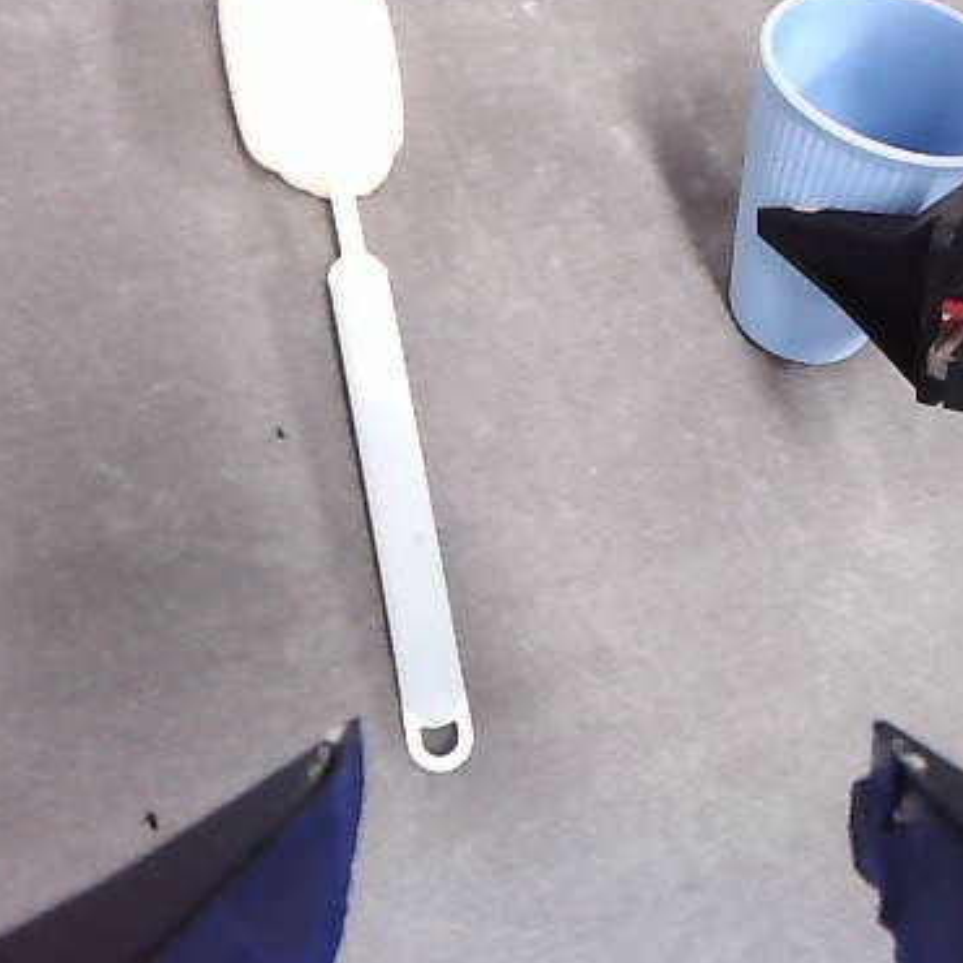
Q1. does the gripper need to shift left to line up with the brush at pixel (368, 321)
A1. yep

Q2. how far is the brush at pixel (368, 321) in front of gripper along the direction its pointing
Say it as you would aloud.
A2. twenty-seven centimetres

